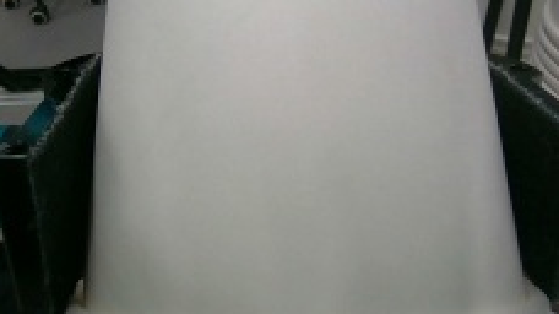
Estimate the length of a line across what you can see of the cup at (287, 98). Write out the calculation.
Actual size ≈ 6.1 cm
Edges: (99, 98), (491, 98)
Size in pixels = 491 - 99 = 392 px
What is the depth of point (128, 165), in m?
0.08
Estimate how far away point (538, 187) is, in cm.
8.2
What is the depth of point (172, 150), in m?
0.07
